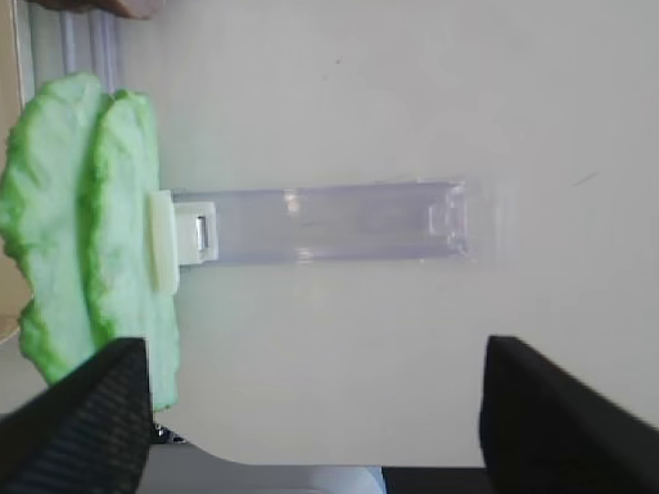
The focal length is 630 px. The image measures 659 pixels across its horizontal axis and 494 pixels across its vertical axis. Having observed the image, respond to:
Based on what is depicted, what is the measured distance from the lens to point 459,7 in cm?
26.9

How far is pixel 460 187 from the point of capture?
10.91 inches

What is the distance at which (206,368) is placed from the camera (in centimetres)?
29.1

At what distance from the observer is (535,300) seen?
281mm

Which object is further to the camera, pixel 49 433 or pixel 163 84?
pixel 163 84

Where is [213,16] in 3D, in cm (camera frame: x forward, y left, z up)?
(27.5, 5.1, 10.1)

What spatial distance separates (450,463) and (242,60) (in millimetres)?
206

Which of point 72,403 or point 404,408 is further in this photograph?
point 404,408

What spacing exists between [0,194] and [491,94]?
198mm

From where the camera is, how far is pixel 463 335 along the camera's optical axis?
28.5 cm

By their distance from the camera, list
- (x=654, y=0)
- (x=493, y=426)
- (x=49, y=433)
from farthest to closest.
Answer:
1. (x=654, y=0)
2. (x=493, y=426)
3. (x=49, y=433)

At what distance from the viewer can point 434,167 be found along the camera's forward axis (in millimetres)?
277

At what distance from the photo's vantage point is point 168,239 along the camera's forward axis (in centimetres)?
23.9

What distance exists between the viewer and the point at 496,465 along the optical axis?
0.372 ft

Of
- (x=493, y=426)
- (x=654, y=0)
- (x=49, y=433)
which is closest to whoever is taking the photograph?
(x=49, y=433)

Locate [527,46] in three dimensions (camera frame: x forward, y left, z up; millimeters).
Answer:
(269, -84, 85)

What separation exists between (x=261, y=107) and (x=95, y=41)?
0.080 meters

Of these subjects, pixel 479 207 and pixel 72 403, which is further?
pixel 479 207

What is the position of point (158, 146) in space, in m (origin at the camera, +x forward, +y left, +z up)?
(0.282, 0.077, 0.045)

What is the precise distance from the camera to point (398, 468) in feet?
1.044

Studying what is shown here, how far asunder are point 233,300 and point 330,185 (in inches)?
2.74

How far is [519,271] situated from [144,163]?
16.6 cm

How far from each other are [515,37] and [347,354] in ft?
0.513
